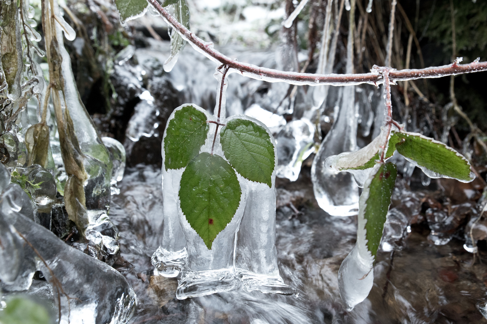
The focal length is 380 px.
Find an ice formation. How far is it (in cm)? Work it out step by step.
Position in the image: (231, 244)
Endpoints: (215, 75), (225, 290)
Size in the image = √((225 − 215)² + (290 − 75)²) = 215 px
Actual size ≈ 14.0 cm
Distance = focal length × actual size ÷ size in the image = 380 × 14.0 ÷ 215 = 24.7 cm
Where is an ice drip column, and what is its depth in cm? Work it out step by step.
Position in the image: (260, 241)
Endpoints: (252, 119), (261, 291)
Size in the image = √((261 − 252)² + (291 − 119)²) = 172 px
Actual size ≈ 11.2 cm
Distance = focal length × actual size ÷ size in the image = 380 × 11.2 ÷ 172 = 24.7 cm
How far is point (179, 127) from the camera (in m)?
0.20
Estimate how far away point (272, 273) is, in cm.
25.0
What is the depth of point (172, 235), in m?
0.26
